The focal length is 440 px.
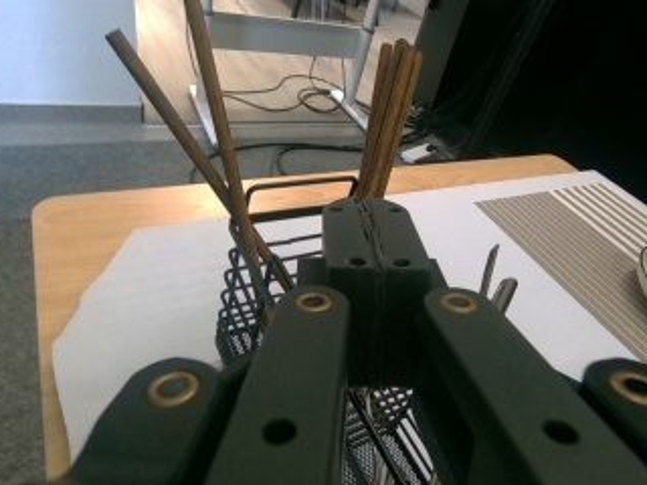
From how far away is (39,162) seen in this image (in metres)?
1.423

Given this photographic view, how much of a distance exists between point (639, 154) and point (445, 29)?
0.957m

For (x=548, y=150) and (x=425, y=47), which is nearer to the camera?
(x=548, y=150)

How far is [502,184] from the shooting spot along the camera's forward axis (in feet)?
1.963

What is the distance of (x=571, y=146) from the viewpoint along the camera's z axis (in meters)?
1.561

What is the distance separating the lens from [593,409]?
0.189ft

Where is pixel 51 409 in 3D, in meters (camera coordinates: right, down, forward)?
(-0.165, 0.101, 0.267)

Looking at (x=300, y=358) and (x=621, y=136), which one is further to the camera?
(x=621, y=136)

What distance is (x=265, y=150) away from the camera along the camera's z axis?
178.0cm

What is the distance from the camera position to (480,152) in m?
1.820

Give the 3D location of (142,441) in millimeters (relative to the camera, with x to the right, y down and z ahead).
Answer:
(-21, 23, 51)

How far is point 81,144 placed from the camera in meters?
1.545

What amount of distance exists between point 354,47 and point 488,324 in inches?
86.71

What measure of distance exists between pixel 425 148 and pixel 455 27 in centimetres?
52.6

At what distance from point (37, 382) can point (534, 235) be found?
3.187 ft

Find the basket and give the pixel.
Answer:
(280,253)

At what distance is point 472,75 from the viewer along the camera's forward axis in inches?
72.71
